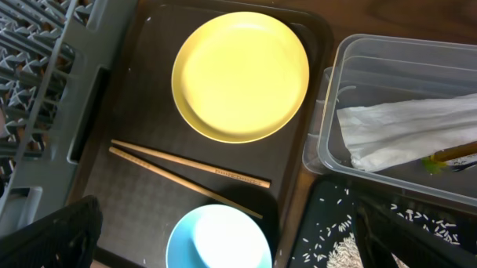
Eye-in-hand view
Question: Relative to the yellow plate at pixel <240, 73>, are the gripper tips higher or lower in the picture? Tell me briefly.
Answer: The gripper tips are lower in the picture.

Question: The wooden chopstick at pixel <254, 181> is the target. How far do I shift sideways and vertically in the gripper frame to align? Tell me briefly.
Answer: You'd move 0.039 m right and 0.132 m down.

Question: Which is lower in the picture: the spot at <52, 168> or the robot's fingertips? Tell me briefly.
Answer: In the picture, the robot's fingertips appear lower than the spot at <52, 168>.

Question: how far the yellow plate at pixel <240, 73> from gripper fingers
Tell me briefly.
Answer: Distance is 0.289 m.

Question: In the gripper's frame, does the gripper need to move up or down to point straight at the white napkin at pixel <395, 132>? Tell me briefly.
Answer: It's down.

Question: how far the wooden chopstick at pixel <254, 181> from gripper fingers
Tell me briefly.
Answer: Distance is 0.242 m.

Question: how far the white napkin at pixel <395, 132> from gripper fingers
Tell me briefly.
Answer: Distance is 0.279 m.

